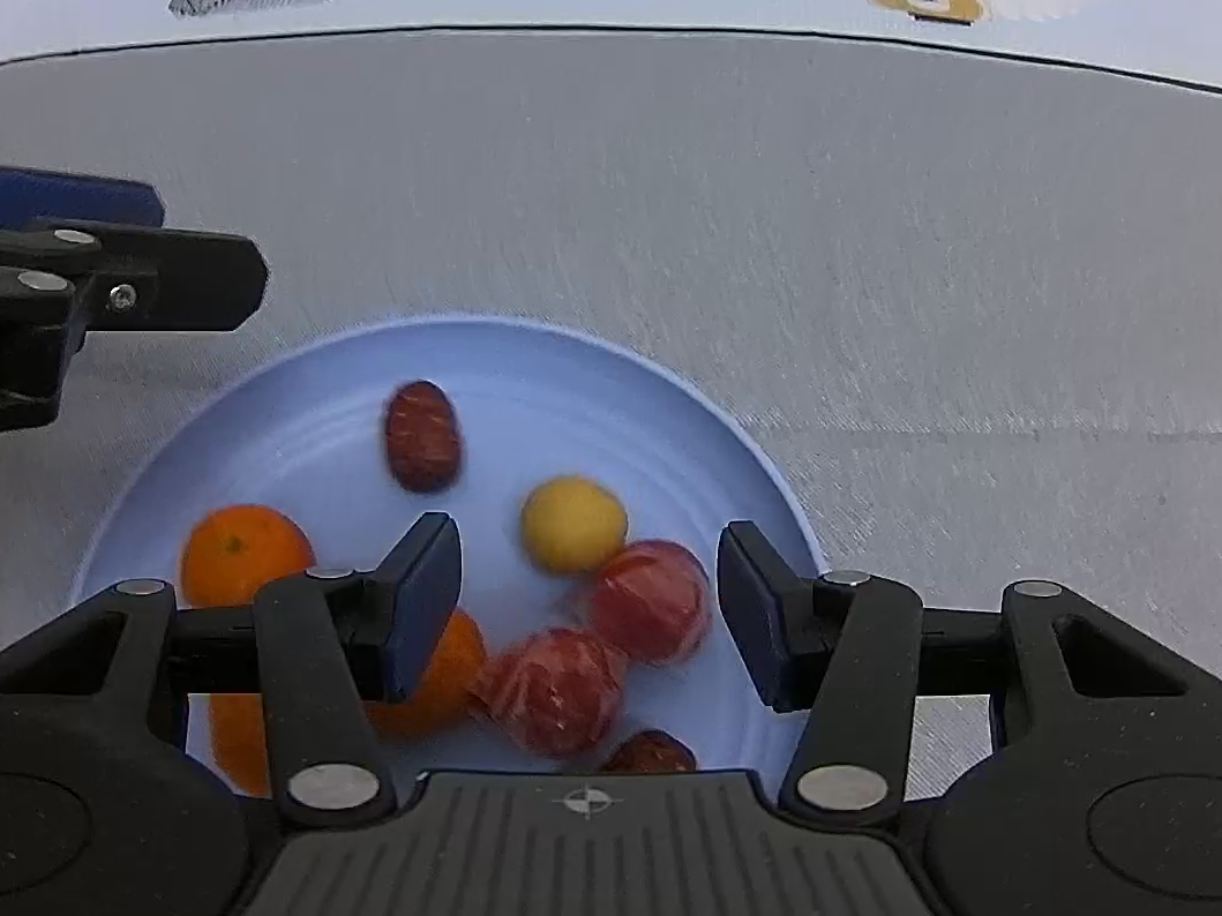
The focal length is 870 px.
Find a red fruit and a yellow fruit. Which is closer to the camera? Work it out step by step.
Red fruit: at (645, 606), depth ≈ 20.0 cm
Yellow fruit: at (575, 522), depth ≈ 22.0 cm
Compare the depths: 20.0 < 22.0
Closer to the camera: red fruit
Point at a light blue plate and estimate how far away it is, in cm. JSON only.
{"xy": [542, 397], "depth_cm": 25.3}
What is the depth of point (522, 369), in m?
0.254
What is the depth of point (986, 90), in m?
0.354
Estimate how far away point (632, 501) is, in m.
0.237
